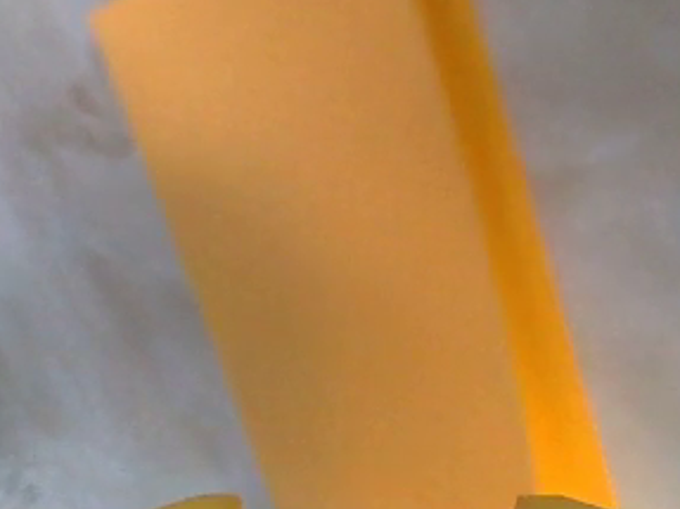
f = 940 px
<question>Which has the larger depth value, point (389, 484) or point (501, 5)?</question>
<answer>Of point (389, 484) and point (501, 5), the one farther from the camera is point (389, 484).</answer>
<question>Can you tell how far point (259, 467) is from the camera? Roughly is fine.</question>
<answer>From the lens, point (259, 467) is about 22 cm away.</answer>
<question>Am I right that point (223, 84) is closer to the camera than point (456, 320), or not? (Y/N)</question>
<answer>N.</answer>
